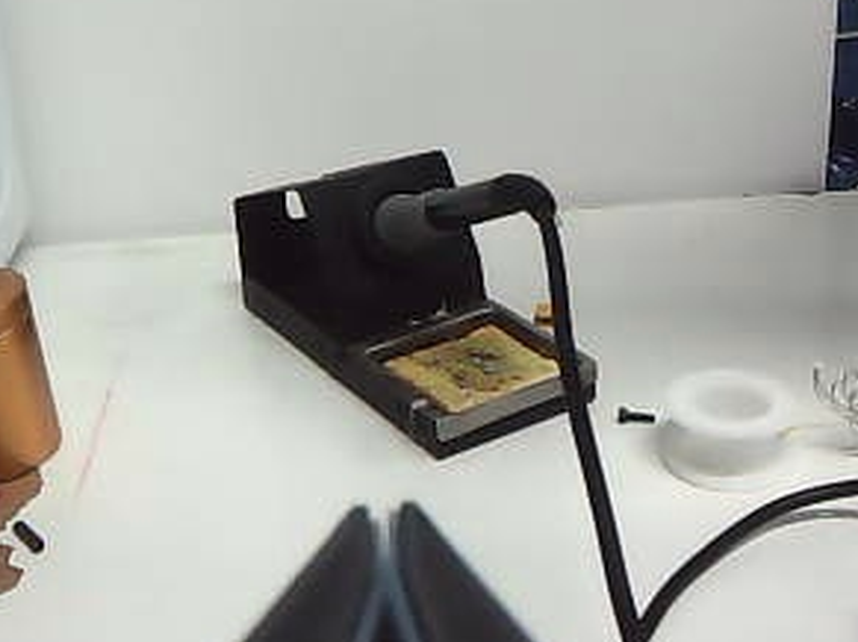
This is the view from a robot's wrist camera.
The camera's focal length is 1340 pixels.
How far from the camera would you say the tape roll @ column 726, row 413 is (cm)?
48.6 cm

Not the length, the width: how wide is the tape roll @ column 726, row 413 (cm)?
4.1 cm

